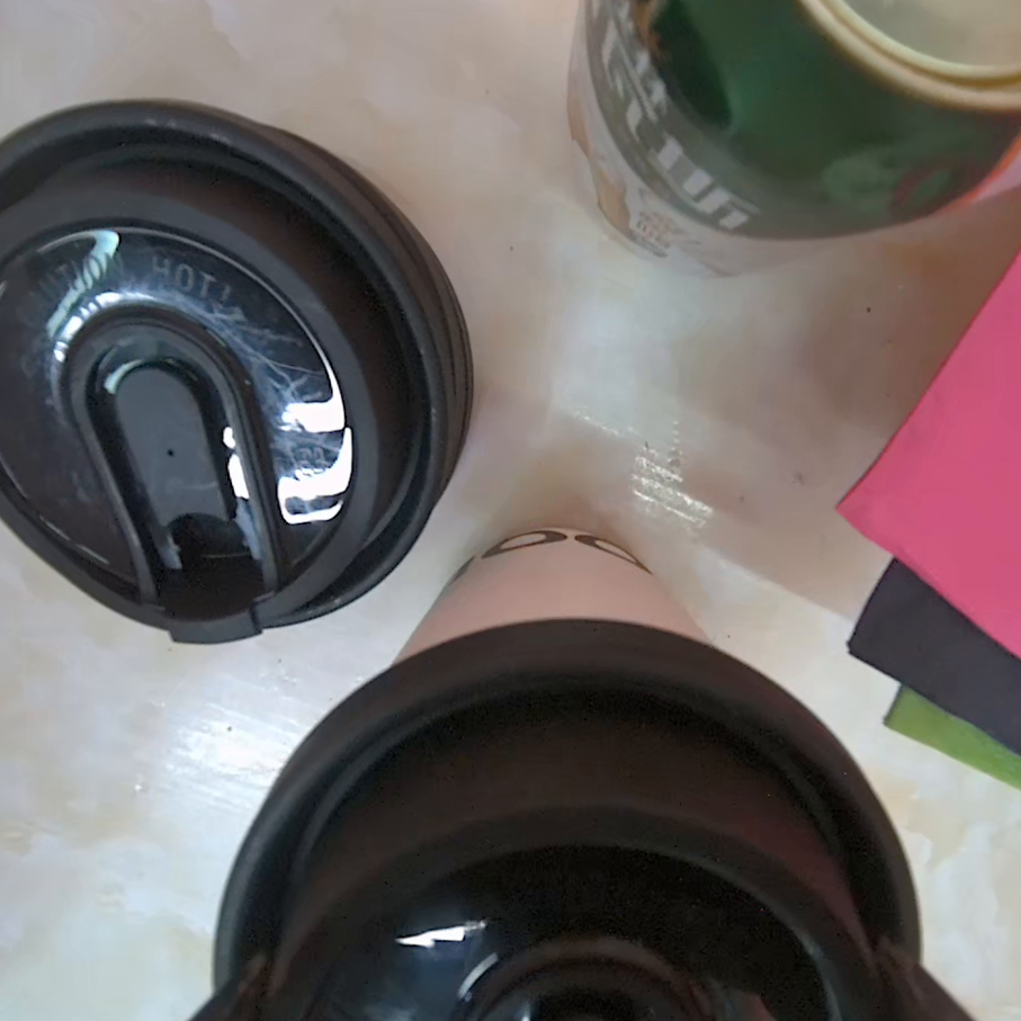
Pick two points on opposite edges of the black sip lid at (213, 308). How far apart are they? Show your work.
Real size ≈ 8.1 cm
Edges: (76, 583), (299, 138)
Size in the image = √((299 - 76)² + (583 - 138)²) = 498 px
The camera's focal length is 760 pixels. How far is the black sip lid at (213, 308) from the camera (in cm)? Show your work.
Distance from the camera = focal length × real size / size in the image = 760 × 8.1 / 498 = 12.4 cm
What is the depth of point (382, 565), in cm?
14.7
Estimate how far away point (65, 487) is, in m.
0.129
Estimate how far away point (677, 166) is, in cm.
10.2
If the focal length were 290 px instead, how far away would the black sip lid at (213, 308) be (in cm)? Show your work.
Distance from the camera = focal length × real size / size in the image = 290 × 8.1 / 498 = 4.7 cm
